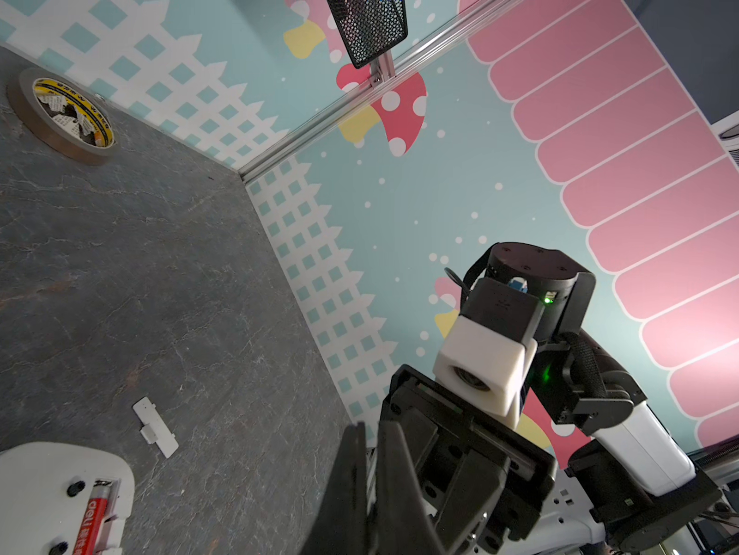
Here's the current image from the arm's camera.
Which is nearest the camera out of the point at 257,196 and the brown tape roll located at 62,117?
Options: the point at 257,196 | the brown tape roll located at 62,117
the brown tape roll located at 62,117
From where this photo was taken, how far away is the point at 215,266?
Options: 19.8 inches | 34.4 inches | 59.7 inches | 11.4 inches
19.8 inches
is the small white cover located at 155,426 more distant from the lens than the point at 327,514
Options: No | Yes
Yes
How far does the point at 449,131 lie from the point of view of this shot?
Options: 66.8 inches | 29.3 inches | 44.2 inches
29.3 inches
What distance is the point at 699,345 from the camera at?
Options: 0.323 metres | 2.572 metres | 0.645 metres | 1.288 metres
0.645 metres
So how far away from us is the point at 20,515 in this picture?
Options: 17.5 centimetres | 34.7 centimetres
17.5 centimetres
